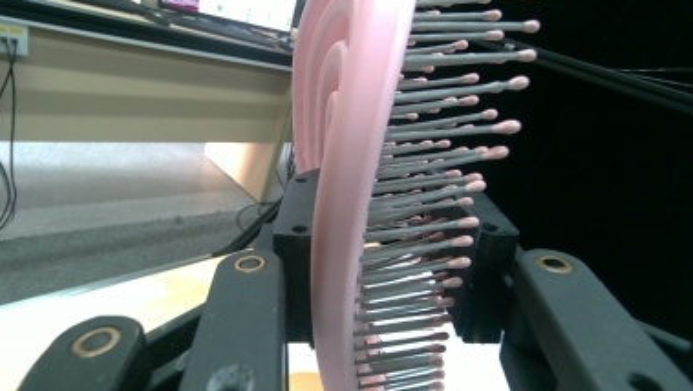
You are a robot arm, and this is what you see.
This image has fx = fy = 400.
Give me the depth of the spot at pixel (156, 152). Approx. 209cm
How far is the spot at pixel (223, 86) from me, looking through this camera? Approx. 156cm
Determine whether the spot at pixel (225, 192) is located at a distance greater than 110cm from the camera. Yep
